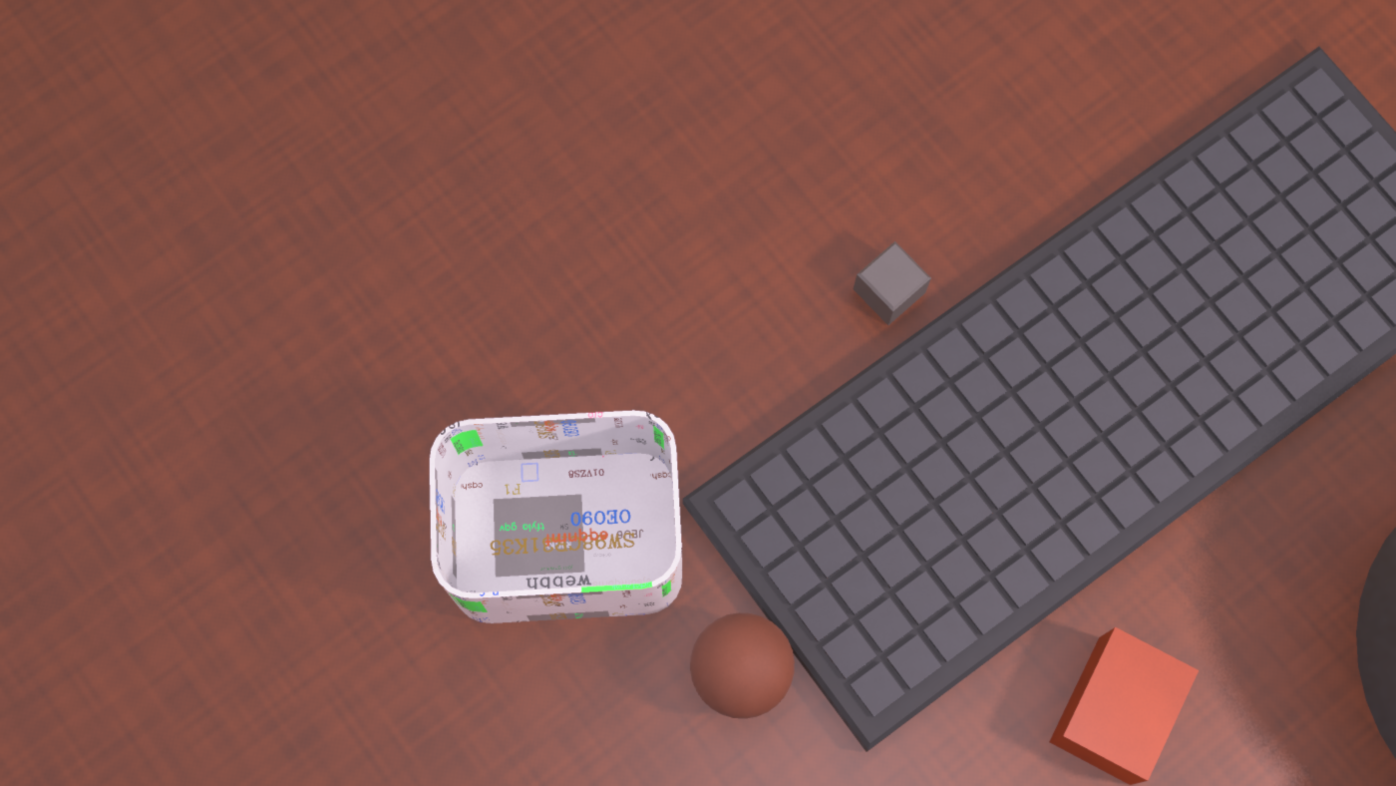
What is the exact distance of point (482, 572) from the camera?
0.777m

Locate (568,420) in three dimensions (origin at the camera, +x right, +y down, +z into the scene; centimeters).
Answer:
(-5.2, 1.1, 73.0)

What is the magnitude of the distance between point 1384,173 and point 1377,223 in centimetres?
2.6

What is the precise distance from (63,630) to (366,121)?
26.0cm

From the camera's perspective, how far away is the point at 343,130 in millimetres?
833

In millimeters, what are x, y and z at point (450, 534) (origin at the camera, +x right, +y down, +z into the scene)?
(-103, 59, 761)

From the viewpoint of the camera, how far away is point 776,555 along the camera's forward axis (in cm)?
76.5

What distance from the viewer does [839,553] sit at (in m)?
0.765

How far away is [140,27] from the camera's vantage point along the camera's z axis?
847 mm

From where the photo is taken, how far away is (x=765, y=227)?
822 mm

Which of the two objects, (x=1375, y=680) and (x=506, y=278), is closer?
(x=1375, y=680)

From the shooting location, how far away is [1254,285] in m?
0.797

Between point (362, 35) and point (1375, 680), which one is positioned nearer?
point (1375, 680)

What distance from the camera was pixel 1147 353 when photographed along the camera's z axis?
0.790m

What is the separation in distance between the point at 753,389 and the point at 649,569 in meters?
0.092

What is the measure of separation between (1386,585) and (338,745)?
0.436 meters
